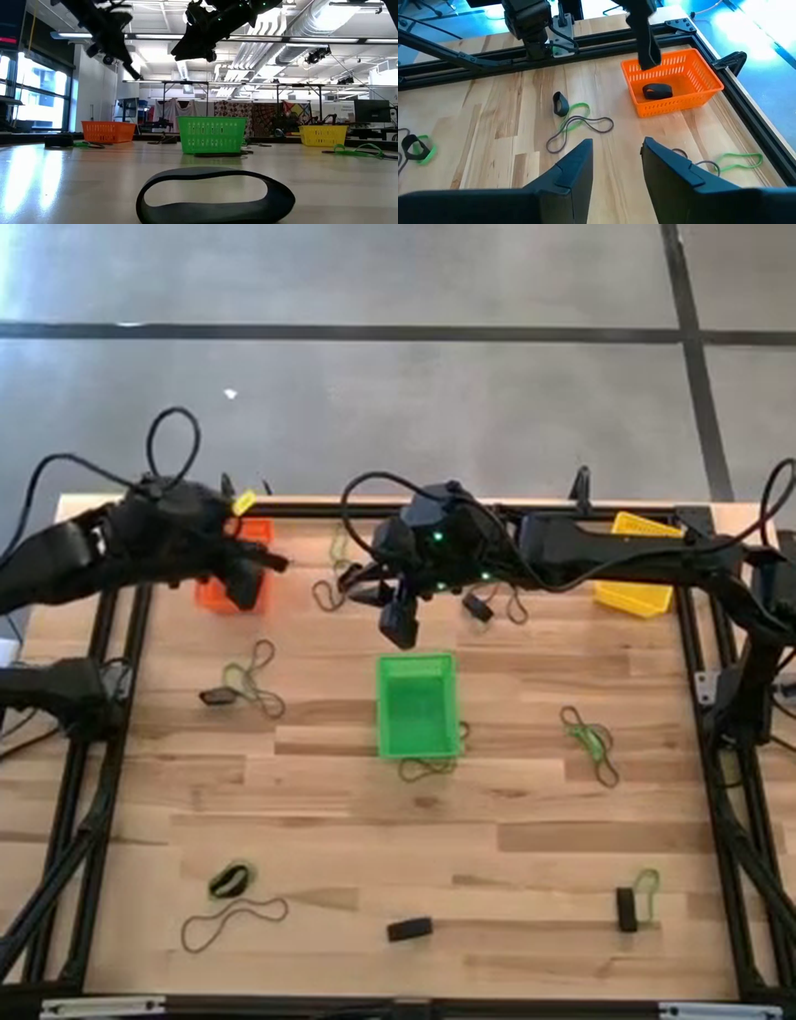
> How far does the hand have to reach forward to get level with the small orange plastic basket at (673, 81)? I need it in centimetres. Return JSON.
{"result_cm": 31.8}
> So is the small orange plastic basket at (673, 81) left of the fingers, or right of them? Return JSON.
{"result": "right"}
